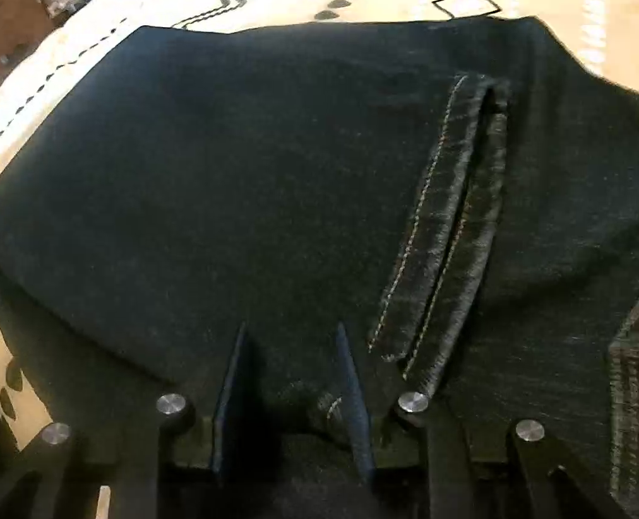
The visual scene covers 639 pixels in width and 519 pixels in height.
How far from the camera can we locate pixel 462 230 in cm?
13.2

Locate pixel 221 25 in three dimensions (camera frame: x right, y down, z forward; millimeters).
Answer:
(-87, -211, 300)

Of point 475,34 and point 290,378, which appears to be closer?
point 290,378

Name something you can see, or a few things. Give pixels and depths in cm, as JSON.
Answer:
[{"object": "pants", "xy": [272, 191], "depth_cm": 15.0}]

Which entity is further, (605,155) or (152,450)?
(605,155)

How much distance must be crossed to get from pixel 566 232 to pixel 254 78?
0.161 metres

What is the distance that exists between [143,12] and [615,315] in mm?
570

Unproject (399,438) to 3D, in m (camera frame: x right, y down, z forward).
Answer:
(0.017, 0.037, 0.074)

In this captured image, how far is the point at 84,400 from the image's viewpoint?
4.83 inches

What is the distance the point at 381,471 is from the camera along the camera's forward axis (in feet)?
0.219

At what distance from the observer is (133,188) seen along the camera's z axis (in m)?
0.159

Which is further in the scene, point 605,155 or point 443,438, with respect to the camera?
point 605,155

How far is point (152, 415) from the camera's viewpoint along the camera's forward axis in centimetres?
7.2

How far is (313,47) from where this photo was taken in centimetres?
18.8

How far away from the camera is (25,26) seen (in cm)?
91.2

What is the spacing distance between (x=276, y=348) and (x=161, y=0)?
1.684 ft

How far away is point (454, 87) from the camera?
0.512 ft

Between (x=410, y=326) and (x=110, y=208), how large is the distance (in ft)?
0.436
